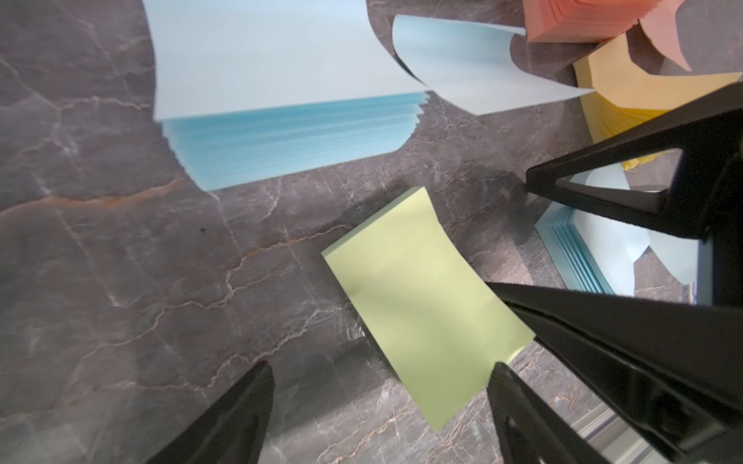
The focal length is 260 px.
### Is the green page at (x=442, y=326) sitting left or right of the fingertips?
right

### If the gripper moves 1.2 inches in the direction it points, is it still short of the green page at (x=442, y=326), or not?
No

